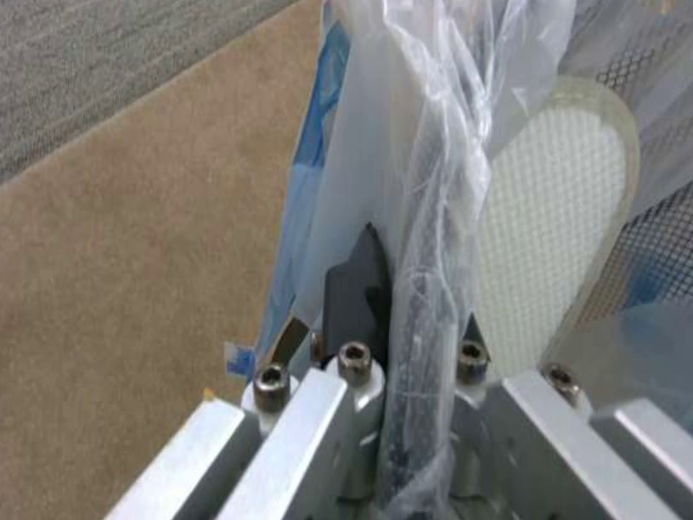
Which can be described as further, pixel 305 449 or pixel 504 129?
pixel 504 129

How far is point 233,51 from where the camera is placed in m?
0.74

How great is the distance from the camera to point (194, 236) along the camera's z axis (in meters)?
0.57

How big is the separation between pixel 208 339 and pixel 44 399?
0.564 feet

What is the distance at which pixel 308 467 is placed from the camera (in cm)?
7.1

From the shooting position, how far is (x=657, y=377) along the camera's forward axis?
200 mm

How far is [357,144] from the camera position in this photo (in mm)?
130

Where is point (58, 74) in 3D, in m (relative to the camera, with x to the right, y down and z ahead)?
(-0.419, -0.203, 0.600)

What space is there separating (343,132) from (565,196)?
0.305ft

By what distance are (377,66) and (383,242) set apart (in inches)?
1.48

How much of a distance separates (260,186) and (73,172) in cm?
24.7

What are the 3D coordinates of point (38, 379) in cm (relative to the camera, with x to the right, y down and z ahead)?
(-32.6, 9.5, 43.6)

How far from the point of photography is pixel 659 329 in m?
0.20

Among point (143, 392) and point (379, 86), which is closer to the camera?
point (379, 86)

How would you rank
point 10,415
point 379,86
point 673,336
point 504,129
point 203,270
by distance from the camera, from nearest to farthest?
point 379,86 → point 504,129 → point 673,336 → point 10,415 → point 203,270

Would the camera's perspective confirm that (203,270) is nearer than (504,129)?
No

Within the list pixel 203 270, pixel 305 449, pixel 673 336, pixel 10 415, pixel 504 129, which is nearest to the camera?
pixel 305 449

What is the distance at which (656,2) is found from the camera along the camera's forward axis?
149mm

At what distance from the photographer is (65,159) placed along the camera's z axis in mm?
548

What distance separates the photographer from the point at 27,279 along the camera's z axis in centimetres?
47.3

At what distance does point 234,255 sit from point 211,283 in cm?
4.6

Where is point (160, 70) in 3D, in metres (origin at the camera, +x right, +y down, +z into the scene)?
(-0.301, -0.230, 0.670)

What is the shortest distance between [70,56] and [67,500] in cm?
48.1
